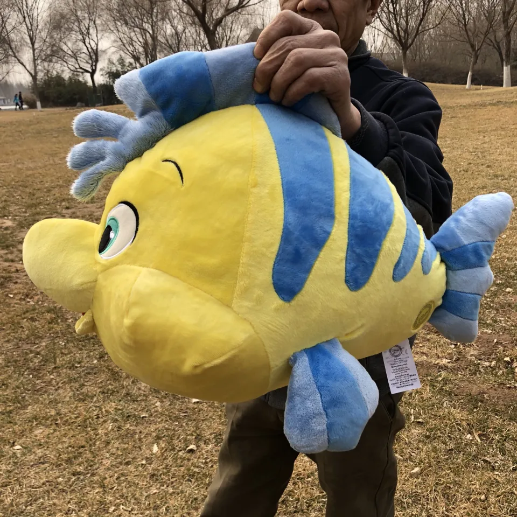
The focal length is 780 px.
What's the range from the camera to the white fabric care tag at 400,368? Roughly is fine.

38 inches.

What's the range from the camera to the plush fish toy? Roughly is fine.

27 inches.

What's the range from the camera to the spot at pixel 237,116? Roughly is fine.

29 inches.

What's the range from the camera to the spot at pixel 419,272? Roughly is fine.

31 inches.

What's the range from the camera to the spot at pixel 289,151? Roughly is fine.

29 inches.

What's the range from the camera to the spot at pixel 243,272? Roughly is fine.

27 inches.

Determine the distance from the plush fish toy at 253,247 to the white fabric care tag at 400,368. Roughly is fine.

14 inches.

How much distance lies between the spot at pixel 243,272 and the spot at pixel 419,272, point to point? Roughly is fine.

8 inches.

